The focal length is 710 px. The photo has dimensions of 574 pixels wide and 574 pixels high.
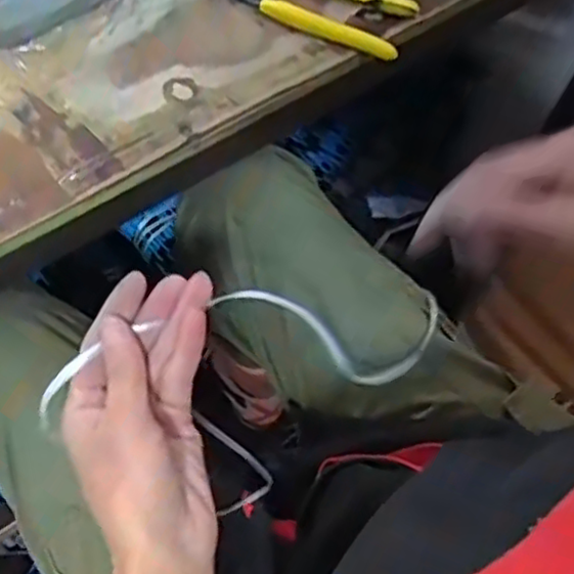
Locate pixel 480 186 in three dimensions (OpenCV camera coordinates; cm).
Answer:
(9.2, -4.7, 36.8)

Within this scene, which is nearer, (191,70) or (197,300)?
(197,300)

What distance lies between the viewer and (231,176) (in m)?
0.551

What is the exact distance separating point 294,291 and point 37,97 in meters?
0.241

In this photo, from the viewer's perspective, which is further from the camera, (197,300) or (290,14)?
(290,14)

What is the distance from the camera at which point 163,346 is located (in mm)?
355

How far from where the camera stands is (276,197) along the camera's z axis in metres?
0.564

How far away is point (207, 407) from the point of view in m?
1.019

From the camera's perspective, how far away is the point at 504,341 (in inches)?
40.63

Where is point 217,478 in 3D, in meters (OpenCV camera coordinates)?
(-0.063, 0.174, 0.629)

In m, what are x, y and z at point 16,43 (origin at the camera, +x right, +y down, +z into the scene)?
(-0.205, -0.184, 0.537)

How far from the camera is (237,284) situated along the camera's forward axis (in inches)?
22.78

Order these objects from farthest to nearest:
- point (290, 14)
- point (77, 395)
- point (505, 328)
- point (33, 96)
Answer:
point (505, 328)
point (290, 14)
point (33, 96)
point (77, 395)

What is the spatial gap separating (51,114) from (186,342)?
0.808 feet

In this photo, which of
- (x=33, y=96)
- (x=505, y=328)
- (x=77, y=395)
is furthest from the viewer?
(x=505, y=328)

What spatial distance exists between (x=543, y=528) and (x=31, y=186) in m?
0.367

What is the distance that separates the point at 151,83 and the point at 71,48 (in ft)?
0.234

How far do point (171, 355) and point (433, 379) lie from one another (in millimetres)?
256

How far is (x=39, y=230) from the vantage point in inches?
17.98

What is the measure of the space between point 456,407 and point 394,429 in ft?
0.150

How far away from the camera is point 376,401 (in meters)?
0.540

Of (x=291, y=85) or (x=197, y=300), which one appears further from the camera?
(x=291, y=85)

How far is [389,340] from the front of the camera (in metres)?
0.534
